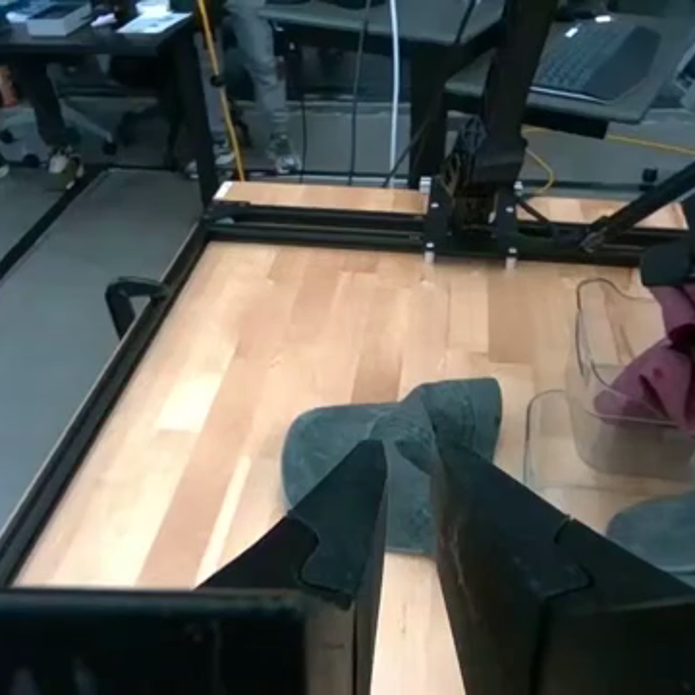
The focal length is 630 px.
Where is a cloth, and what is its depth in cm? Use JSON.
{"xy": [448, 416], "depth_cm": 54.0}
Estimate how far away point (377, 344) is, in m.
0.709
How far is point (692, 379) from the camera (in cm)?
49.9
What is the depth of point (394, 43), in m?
1.136
